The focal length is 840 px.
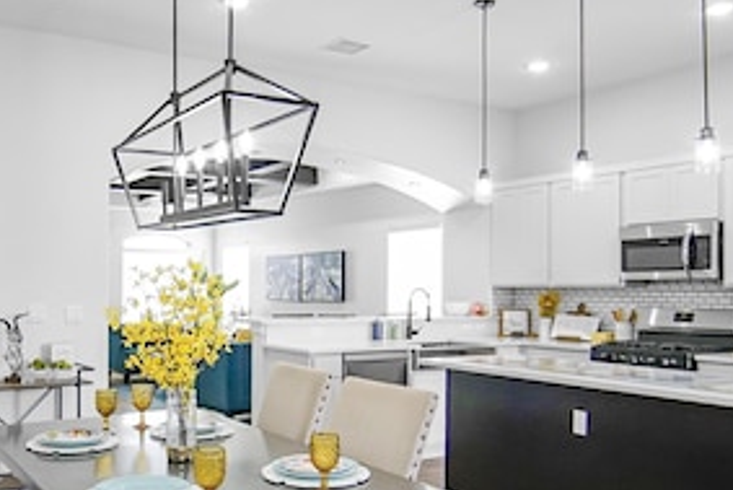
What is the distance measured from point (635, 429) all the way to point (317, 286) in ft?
24.8

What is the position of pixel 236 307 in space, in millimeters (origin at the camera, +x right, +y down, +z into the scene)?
(-2065, 1000, 13143)

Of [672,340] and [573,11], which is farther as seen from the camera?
[672,340]

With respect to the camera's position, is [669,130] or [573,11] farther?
[669,130]

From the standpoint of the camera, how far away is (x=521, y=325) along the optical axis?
7.18 m

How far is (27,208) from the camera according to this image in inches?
198

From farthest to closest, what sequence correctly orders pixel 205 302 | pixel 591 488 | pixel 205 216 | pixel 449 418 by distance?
1. pixel 449 418
2. pixel 591 488
3. pixel 205 216
4. pixel 205 302

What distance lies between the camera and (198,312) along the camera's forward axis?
8.11ft

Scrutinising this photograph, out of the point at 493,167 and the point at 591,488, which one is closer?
the point at 591,488

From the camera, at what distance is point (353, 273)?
35.0 ft

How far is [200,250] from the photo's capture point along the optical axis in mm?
13263

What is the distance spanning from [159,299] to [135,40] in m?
3.31

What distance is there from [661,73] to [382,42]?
7.45ft

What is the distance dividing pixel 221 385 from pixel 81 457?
5877mm

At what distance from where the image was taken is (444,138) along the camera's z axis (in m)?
7.06

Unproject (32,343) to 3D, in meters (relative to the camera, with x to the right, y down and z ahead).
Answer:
(-2.06, 0.61, 4.99)

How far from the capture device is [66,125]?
5.21 meters

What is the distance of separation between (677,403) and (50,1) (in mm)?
3772

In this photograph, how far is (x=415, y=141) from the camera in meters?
6.86

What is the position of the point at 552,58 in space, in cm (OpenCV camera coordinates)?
(124, -124, 606)

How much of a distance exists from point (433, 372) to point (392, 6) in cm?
305

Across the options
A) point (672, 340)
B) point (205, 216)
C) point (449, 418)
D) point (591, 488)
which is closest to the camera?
point (205, 216)

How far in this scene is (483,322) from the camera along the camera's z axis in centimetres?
720
